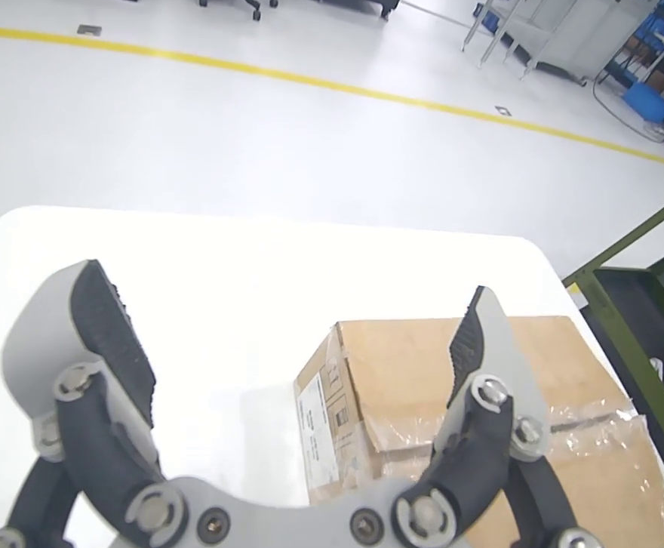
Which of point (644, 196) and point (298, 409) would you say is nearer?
point (298, 409)

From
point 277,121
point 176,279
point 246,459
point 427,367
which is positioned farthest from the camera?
point 277,121

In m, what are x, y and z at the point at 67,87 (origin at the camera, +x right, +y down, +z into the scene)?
(-1.192, -0.846, 1.464)

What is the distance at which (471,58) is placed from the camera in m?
3.378

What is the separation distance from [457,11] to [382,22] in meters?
1.514

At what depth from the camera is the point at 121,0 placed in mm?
2025

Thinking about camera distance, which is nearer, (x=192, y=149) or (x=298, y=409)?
(x=298, y=409)

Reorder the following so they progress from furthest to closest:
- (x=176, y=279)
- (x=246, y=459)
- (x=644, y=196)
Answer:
1. (x=644, y=196)
2. (x=176, y=279)
3. (x=246, y=459)

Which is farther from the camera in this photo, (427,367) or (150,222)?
(150,222)

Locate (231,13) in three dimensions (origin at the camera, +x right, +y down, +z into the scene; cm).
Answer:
(-69.3, -181.8, 238.2)

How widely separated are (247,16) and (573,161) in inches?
102.28

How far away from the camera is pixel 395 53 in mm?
2882

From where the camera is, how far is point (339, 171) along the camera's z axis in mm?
1781

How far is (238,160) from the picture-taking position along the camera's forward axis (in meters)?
1.586

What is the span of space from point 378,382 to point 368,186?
5.172ft

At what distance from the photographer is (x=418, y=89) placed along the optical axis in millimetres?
2625

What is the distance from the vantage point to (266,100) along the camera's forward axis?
192.7cm

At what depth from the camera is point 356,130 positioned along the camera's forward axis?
2.049 metres

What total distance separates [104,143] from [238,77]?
3.007 feet

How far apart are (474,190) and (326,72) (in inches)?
47.25

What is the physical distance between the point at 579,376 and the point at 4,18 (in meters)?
2.684

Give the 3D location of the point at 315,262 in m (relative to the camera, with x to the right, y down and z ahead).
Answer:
(-0.027, -0.019, 0.586)

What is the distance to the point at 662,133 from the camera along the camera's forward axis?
13.155 feet
